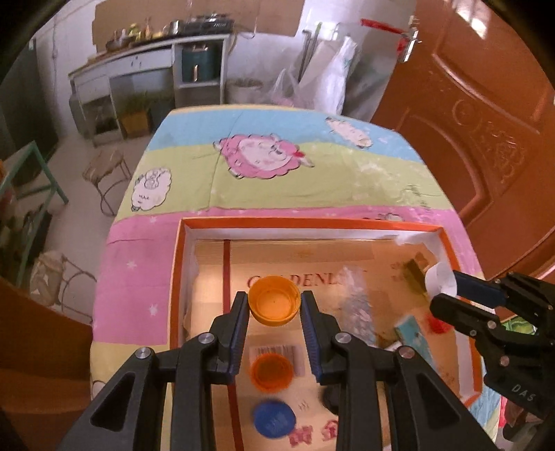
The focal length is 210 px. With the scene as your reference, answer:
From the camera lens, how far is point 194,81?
41.91 inches

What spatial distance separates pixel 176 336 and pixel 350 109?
154.9 centimetres

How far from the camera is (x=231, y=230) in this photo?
18.0 cm

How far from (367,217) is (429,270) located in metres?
0.128

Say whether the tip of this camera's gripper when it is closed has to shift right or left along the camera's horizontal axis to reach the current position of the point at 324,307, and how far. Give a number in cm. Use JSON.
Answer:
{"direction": "right", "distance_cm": 4.1}

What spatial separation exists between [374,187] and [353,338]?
252mm

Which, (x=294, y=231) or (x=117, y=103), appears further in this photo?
(x=117, y=103)

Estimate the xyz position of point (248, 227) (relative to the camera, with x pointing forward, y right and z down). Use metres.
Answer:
(0.180, -0.023, -0.013)

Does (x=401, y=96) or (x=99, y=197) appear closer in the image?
(x=401, y=96)

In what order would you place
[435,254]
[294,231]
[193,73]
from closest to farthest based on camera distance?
[294,231] < [435,254] < [193,73]

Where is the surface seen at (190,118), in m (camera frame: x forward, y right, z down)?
(0.313, -0.152, -0.223)

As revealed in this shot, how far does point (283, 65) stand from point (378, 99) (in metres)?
0.870

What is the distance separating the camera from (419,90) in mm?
496

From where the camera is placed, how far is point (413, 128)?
23.25 inches

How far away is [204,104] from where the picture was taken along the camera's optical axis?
4.111 ft

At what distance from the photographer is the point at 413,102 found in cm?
54.7

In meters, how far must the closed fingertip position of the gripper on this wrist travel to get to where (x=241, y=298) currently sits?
0.027

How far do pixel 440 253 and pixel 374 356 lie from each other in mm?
226

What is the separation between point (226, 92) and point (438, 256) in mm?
1617

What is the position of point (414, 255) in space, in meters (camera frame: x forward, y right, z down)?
(0.215, 0.166, 0.015)

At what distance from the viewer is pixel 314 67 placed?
988 mm

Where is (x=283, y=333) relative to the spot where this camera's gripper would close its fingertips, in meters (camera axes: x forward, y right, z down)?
(0.023, 0.007, 0.036)

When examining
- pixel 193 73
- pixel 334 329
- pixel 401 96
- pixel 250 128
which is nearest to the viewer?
pixel 334 329

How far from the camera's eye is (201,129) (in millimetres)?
293

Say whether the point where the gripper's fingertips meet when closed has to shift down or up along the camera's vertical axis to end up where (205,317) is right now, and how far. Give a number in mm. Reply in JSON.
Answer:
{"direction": "down", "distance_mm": 23}

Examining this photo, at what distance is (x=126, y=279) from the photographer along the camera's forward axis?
156mm

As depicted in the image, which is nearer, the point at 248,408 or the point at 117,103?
the point at 248,408
